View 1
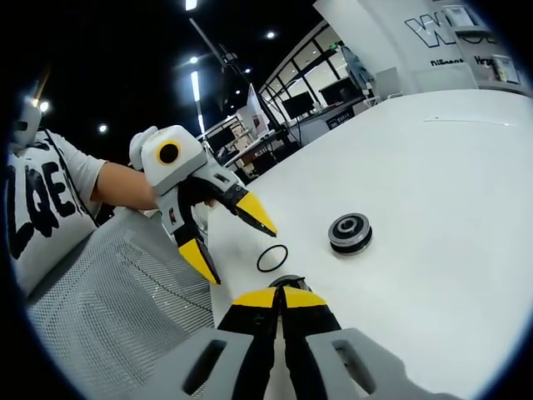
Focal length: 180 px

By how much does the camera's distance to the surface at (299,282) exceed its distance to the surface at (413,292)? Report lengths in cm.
5.1

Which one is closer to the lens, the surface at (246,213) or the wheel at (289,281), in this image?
wheel at (289,281)

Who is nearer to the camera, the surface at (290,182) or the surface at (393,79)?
surface at (290,182)

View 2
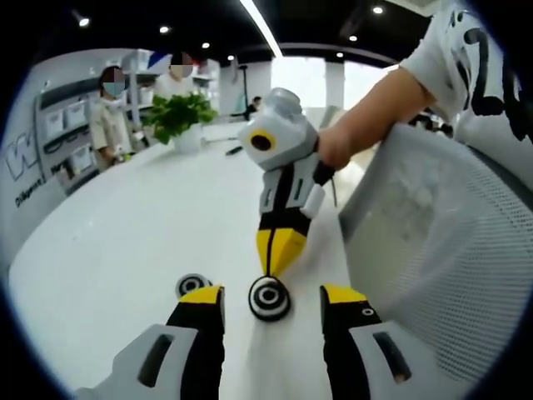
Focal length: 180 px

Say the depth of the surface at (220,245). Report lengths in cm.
24.5

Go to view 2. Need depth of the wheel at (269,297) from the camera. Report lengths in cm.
15.8

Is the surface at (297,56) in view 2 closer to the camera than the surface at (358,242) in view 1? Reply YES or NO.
NO

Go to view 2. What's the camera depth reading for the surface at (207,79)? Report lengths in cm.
316.5

